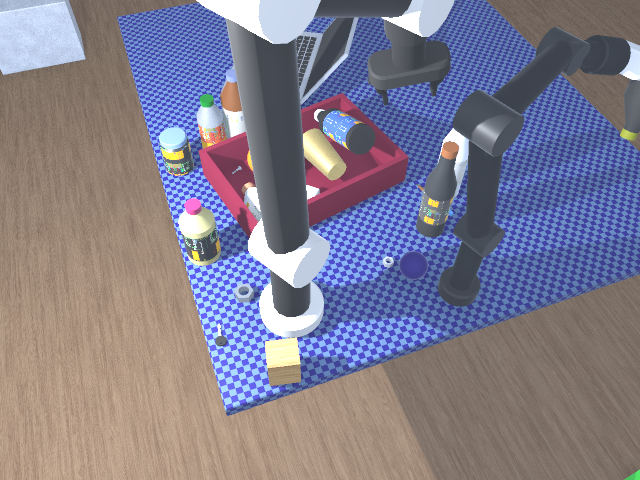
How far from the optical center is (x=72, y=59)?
8.892ft

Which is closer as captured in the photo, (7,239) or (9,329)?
(9,329)

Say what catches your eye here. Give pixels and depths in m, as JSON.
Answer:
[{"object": "nut", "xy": [244, 297], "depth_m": 1.090}]

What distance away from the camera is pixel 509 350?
1826 millimetres

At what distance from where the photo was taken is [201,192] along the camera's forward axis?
50.23 inches

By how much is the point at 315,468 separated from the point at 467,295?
79.7cm

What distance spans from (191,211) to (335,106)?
1.665 feet

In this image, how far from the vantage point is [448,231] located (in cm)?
121.7

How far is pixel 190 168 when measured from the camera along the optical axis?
1.303m

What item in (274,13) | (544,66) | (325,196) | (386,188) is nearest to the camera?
(274,13)

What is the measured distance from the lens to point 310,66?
1546 millimetres

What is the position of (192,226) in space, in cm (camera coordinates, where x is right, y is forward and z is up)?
(-23.8, 106.8, 2.5)

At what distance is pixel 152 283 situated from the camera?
1.962 metres

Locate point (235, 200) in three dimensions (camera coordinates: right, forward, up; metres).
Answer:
(-0.172, 1.163, 0.080)

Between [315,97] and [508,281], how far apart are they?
689 millimetres

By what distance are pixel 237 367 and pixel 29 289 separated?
1.247 meters

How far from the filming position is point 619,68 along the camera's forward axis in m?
1.002

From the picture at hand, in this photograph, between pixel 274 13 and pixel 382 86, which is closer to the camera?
pixel 274 13
